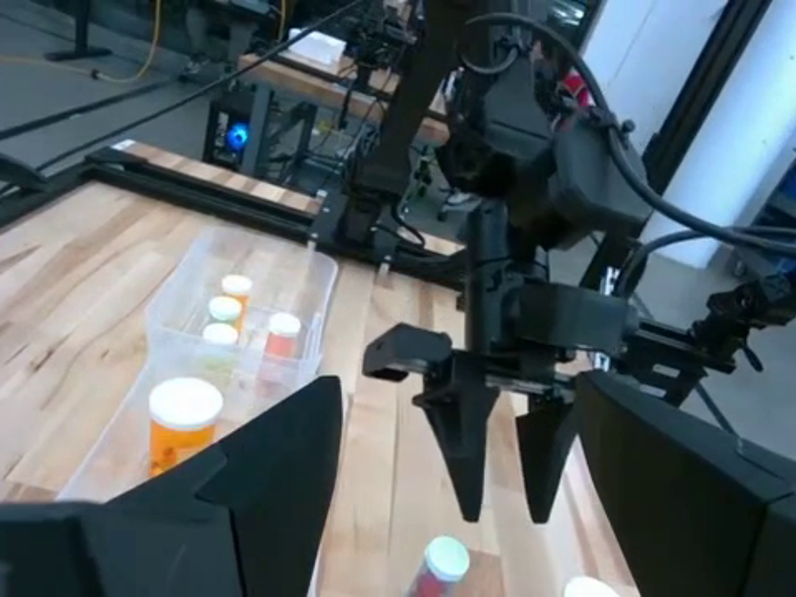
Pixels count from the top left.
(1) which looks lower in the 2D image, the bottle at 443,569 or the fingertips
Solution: the bottle at 443,569
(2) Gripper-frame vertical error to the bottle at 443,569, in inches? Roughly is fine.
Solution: 8 in down
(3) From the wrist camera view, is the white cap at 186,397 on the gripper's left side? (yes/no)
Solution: yes
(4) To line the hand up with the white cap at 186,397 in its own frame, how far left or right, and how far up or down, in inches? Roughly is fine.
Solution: 6 in left, then 5 in down
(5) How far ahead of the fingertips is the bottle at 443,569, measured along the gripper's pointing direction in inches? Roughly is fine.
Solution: 6 in
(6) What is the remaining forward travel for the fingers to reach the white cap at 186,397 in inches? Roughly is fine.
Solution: 9 in
